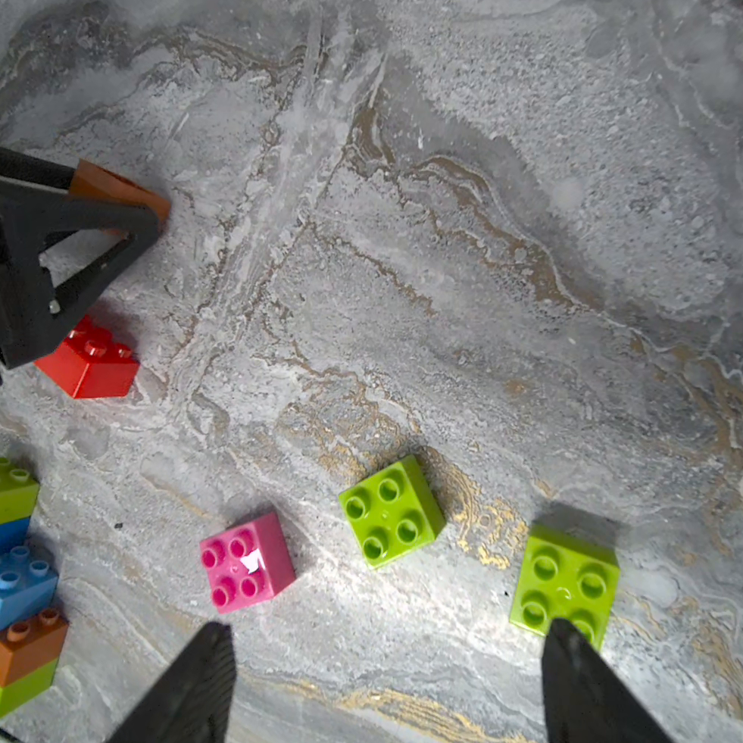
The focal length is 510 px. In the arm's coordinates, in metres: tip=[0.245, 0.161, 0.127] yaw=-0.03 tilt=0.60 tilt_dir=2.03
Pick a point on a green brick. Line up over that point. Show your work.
Green brick: at (567, 579)
Going straight down, the gripper lands at: (482, 513)
Error right in the picture ≈ 0.032 m
Error up in the picture ≈ -0.015 m
Picture right, in the arm's axes = (cos(yaw), sin(yaw)) = (cos(-0.03), sin(-0.03)) = (1.000, -0.030)
Picture up, in the arm's axes = (-sin(yaw), cos(yaw)) = (0.030, 1.000)
Move = error right * picture right + error up * picture up = 0.032 * (1.000, -0.030) + (-0.015) * (0.030, 1.000) = (0.032, -0.016) m
Goal = tip + move = (0.245, 0.161) + (0.032, -0.016) = (0.277, 0.145) m
Length of the move = sqrt(0.032^2 + (-0.016)^2) = 0.036 m
Lined up already (within 0.02 m)? 0.036 >= 0.02, so no
